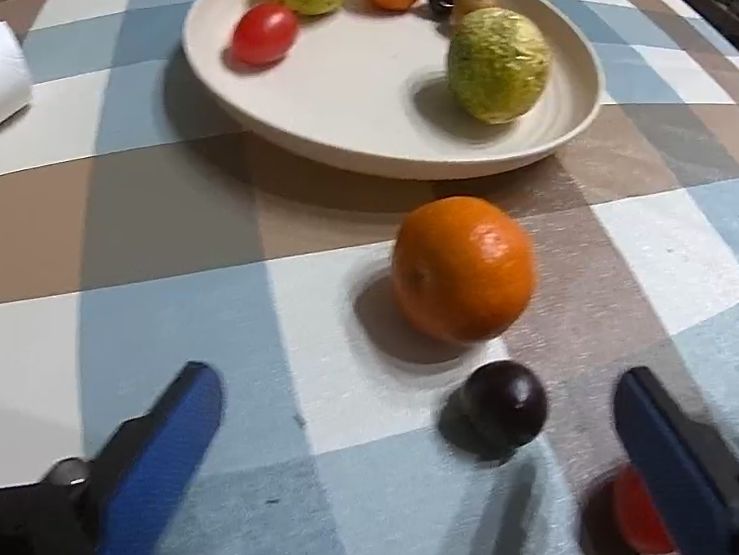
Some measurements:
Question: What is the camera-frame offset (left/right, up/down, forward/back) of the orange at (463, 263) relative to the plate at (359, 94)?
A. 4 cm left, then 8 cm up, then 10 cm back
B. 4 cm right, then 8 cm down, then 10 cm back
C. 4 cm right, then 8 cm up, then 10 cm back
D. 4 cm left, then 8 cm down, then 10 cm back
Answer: B

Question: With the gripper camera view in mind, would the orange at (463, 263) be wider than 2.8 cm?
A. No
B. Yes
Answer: B

